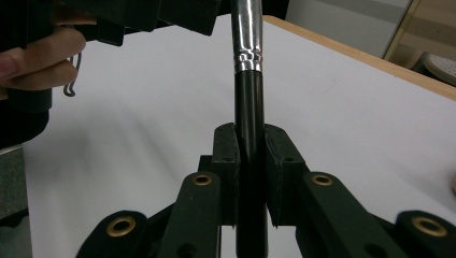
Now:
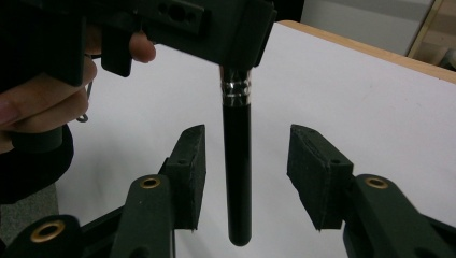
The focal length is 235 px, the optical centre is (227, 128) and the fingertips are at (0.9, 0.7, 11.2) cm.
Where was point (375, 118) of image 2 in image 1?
[333, 110]
